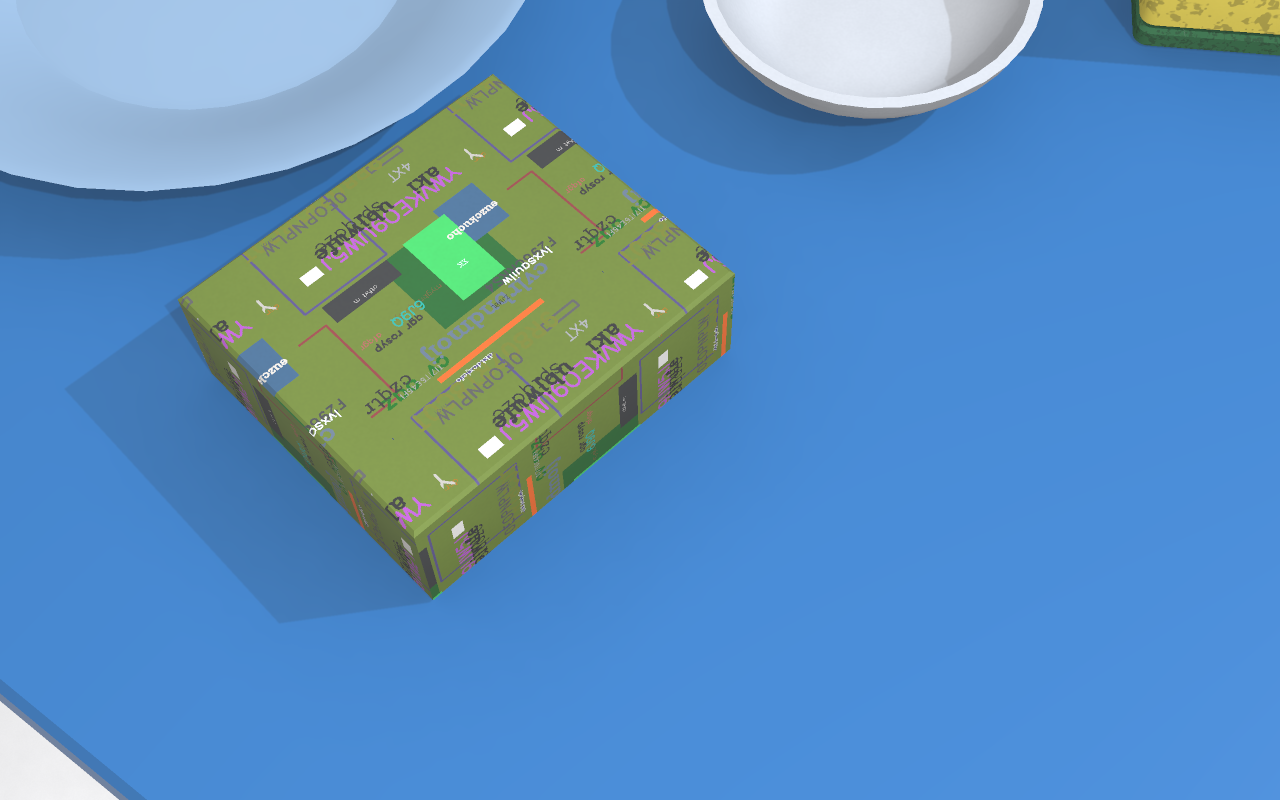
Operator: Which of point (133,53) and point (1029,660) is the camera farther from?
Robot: Point (133,53)
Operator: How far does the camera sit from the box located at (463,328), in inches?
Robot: 13.0 inches
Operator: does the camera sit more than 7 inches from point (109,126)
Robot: Yes
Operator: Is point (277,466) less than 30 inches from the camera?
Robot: Yes
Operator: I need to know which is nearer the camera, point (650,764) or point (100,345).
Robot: Point (650,764)
